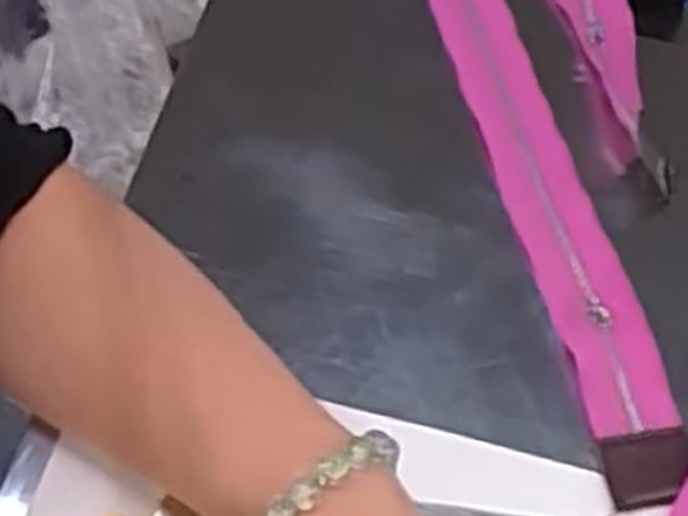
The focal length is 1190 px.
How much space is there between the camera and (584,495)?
0.429m

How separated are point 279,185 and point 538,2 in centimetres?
15.7

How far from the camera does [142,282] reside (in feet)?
1.358

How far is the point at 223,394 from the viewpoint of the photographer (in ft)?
1.274

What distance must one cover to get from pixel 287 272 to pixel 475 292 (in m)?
0.075

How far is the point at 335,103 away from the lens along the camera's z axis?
0.524 m

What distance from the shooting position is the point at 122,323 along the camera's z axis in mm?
405

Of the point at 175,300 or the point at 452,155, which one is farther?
the point at 452,155

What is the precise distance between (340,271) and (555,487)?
11.7cm

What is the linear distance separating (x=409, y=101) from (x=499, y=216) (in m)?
0.072

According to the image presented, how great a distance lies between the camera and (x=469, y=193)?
49.9 centimetres

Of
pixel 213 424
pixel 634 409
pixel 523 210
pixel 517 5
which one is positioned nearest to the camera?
pixel 213 424

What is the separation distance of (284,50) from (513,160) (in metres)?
0.118

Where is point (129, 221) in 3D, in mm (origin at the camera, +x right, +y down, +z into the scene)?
(-78, -13, 435)

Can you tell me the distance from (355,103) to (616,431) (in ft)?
0.603

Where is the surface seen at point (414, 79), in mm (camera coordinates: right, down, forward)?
(32, -80, 530)

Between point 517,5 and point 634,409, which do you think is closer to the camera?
point 634,409

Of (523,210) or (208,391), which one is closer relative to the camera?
(208,391)

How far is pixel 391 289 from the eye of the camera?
471mm

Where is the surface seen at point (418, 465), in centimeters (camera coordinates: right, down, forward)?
(2.7, 7.5, 43.4)

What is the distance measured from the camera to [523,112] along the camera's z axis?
1.687ft

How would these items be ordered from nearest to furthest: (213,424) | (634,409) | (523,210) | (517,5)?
(213,424), (634,409), (523,210), (517,5)

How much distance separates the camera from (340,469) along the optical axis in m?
0.365
